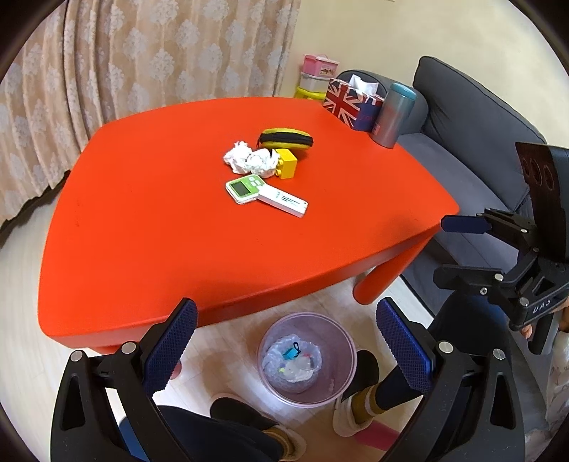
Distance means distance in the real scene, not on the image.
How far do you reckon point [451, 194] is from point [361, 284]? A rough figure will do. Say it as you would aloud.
forty-two centimetres
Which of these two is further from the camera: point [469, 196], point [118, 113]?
point [118, 113]
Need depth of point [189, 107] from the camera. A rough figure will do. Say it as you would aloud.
forty-two centimetres
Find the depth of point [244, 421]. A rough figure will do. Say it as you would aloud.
thirty-nine centimetres
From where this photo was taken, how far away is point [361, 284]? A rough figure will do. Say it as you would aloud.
seventy-one centimetres
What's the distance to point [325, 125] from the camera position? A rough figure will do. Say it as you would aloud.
forty-six centimetres
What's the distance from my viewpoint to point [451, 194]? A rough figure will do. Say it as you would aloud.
forty-eight centimetres
